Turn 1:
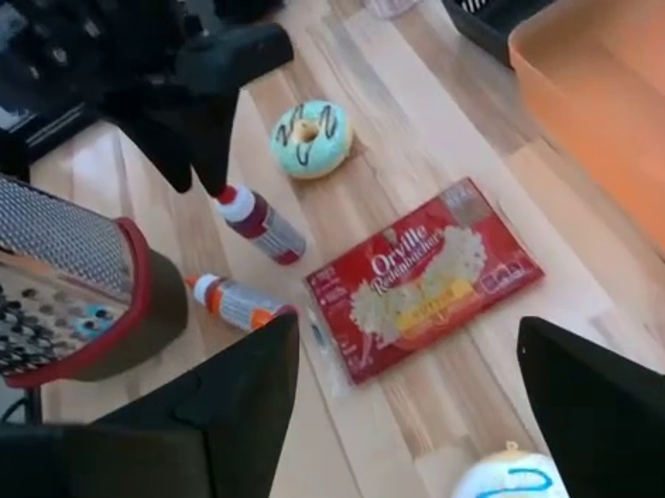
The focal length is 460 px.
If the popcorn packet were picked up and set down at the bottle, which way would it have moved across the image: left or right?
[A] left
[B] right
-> A
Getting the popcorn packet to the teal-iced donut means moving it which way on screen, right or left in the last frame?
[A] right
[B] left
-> B
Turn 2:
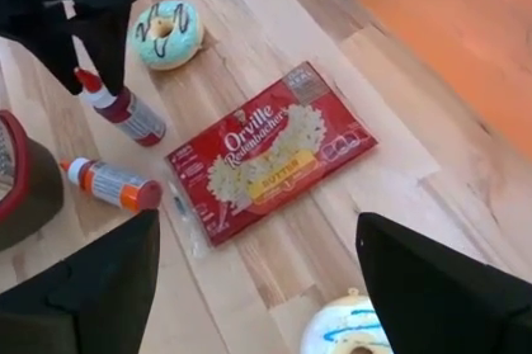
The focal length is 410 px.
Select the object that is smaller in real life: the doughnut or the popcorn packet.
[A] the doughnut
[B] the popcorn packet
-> A
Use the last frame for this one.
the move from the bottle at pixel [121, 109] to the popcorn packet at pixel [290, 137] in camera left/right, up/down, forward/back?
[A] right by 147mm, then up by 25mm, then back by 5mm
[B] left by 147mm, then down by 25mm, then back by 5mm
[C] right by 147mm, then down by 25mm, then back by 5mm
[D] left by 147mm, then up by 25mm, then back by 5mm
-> C
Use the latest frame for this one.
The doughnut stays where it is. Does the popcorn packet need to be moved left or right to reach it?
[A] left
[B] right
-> A
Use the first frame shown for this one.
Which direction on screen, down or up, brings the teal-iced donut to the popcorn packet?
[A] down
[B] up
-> A
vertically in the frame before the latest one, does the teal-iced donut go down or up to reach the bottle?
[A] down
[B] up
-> A
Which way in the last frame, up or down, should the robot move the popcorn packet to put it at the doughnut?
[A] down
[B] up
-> B
